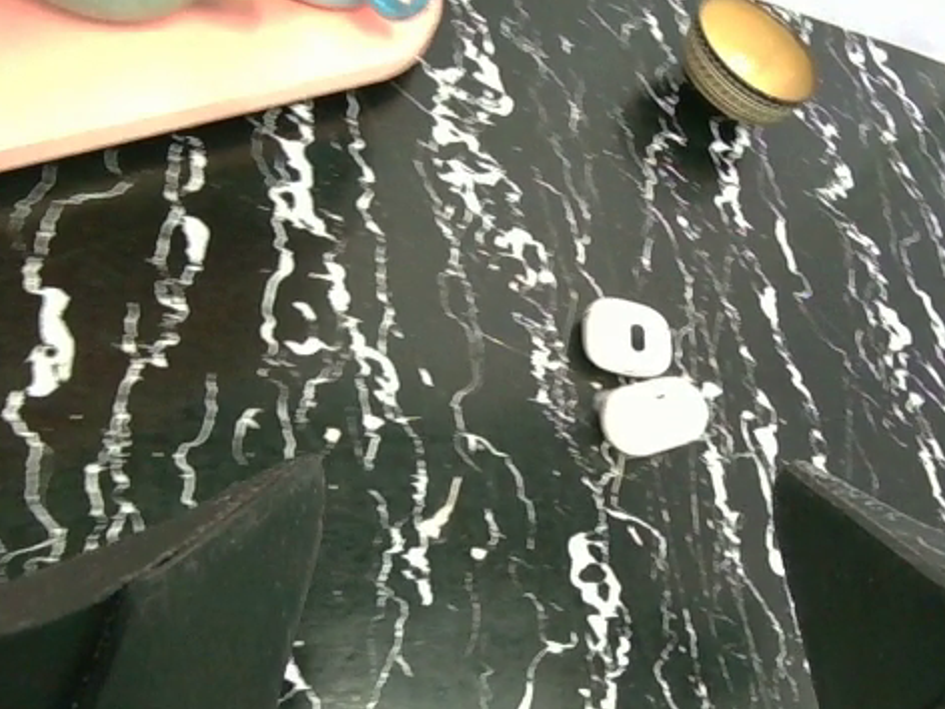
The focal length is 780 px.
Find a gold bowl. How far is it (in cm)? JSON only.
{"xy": [747, 63], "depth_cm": 60.3}
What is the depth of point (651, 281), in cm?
51.1
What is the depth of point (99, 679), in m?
0.077
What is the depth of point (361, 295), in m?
0.413
